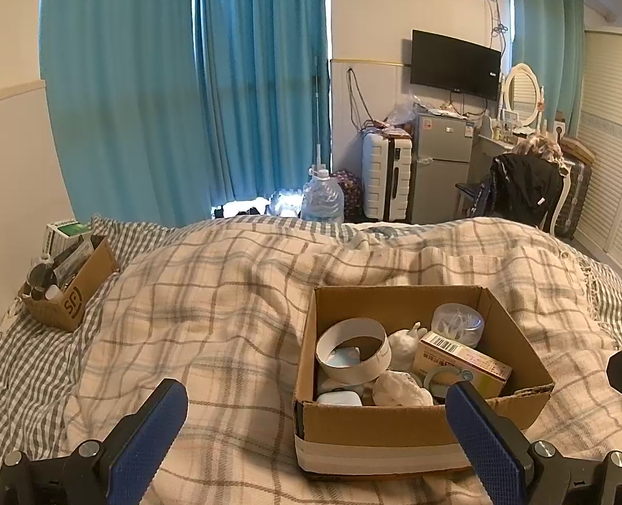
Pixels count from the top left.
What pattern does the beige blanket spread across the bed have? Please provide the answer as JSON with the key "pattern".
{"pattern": "plaid"}
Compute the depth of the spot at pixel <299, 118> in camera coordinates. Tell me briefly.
About 2.187 m from the camera.
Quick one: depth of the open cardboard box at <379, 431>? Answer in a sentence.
It's roughly 0.196 m from the lens.
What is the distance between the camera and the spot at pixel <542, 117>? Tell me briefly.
1.908 m.
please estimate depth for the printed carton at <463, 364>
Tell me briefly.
Maybe 0.274 m.
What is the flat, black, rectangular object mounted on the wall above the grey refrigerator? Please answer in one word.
Television
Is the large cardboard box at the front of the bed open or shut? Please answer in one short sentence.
The box is open.
